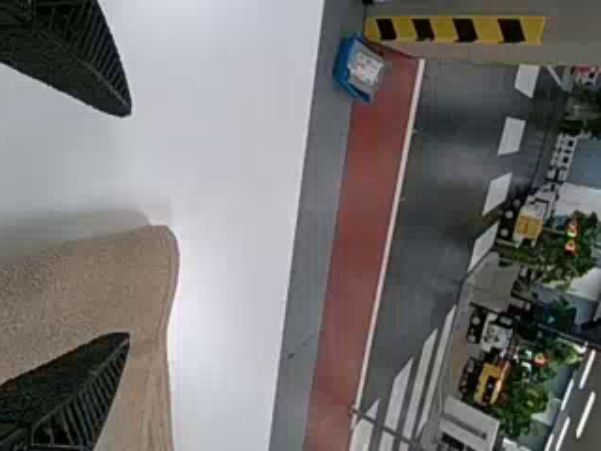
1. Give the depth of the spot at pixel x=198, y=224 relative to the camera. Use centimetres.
37.9 cm.
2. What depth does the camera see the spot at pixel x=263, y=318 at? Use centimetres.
50.8 cm.
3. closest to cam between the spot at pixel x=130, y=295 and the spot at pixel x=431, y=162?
The spot at pixel x=130, y=295.
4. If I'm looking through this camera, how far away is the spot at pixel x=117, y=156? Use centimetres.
29.7 cm.
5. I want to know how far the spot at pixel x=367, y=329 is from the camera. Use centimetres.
327.9 cm.
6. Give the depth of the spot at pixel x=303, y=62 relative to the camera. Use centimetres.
43.7 cm.
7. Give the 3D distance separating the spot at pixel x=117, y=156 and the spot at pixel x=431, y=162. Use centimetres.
351.1 cm.
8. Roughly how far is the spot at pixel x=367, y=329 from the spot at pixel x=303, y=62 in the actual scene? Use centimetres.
306.4 cm.
